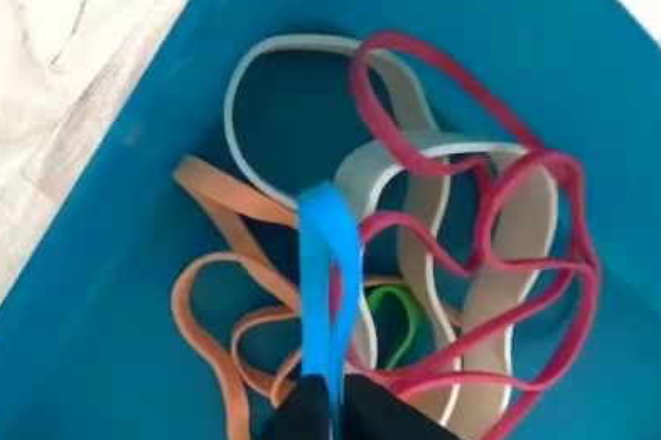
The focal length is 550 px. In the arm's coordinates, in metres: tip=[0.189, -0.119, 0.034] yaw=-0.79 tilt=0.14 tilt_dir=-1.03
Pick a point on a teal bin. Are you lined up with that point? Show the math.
Teal bin: pixel (75, 430)
Spot straight below the gripper: (298, 314)
Offset right in the image: about -0.063 m
Offset up in the image: about -0.036 m
Image right, in the arm's axes = (cos(yaw), sin(yaw)) = (cos(-0.79), sin(-0.79)) = (0.704, -0.710)
Image up, in the arm's axes = (-sin(yaw), cos(yaw)) = (0.710, 0.704)
Move = offset right * image right + offset up * image up = -0.063 * (0.704, -0.710) + (-0.036) * (0.710, 0.704) = (-0.070, 0.019) m
New position = tip + move = (0.189, -0.119) + (-0.070, 0.019) = (0.119, -0.100) m
Distance to move = sqrt((-0.070)^2 + 0.019^2) = 0.073 m
Lined up (within 0.02 m)? 0.073 >= 0.02, so no
